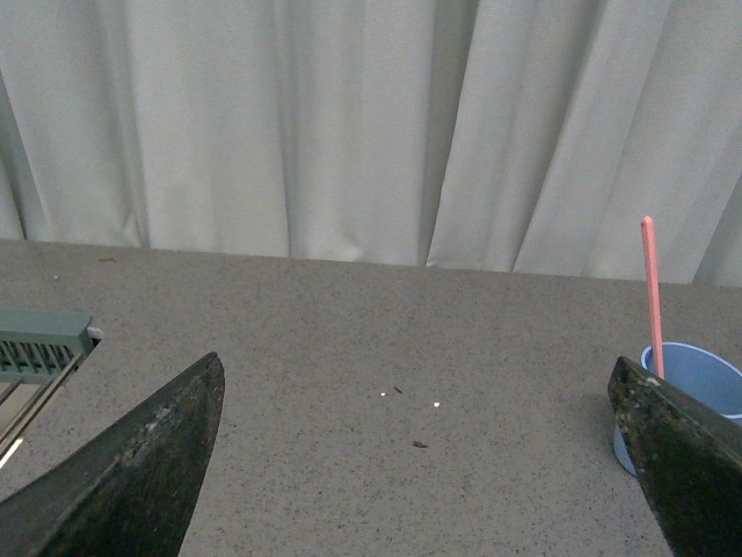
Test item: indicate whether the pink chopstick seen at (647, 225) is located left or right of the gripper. Right
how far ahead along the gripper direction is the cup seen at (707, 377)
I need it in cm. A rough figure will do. 21 centimeters
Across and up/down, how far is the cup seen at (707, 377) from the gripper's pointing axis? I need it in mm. Right by 271 millimeters, down by 190 millimeters
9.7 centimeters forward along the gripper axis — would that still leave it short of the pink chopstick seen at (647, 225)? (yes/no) Yes
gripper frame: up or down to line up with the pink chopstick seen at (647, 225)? Down
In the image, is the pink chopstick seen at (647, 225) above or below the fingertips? Above
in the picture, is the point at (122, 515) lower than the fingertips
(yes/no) Yes
